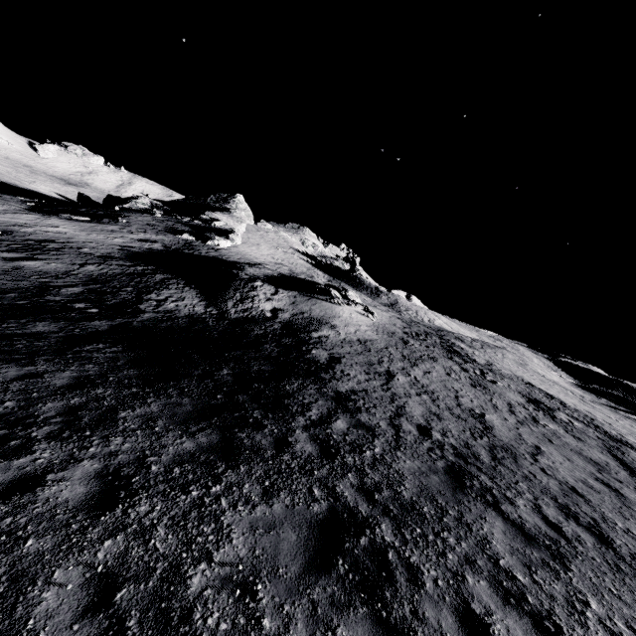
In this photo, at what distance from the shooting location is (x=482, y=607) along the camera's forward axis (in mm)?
4078

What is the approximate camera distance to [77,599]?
9.73 feet

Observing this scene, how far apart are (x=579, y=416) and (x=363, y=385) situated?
15.7m

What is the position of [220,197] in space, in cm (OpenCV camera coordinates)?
(-2284, -2817, 7419)

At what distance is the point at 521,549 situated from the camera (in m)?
5.48

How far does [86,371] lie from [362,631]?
8305 millimetres

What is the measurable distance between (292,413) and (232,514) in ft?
13.2

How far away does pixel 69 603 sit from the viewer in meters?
2.92

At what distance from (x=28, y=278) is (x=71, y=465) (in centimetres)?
1683

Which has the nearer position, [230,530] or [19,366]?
[230,530]

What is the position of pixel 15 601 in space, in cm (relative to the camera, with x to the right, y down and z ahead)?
(-268, 252, 282)

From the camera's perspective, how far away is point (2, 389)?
6.32 metres

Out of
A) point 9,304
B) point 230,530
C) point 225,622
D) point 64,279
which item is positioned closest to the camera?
point 225,622

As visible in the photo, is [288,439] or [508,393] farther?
[508,393]

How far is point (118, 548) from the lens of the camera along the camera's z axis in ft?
11.7

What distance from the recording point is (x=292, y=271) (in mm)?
48406

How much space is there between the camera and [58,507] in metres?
3.89

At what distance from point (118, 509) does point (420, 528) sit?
4.57 m

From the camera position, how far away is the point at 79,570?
10.6 ft

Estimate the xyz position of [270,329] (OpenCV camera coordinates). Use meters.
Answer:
(-2.73, 0.66, 18.38)

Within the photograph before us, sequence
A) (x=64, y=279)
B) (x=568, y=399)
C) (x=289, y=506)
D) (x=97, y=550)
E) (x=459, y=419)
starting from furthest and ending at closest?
(x=568, y=399) > (x=64, y=279) > (x=459, y=419) > (x=289, y=506) > (x=97, y=550)

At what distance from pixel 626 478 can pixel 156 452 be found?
1461 centimetres

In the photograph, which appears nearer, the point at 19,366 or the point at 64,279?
the point at 19,366
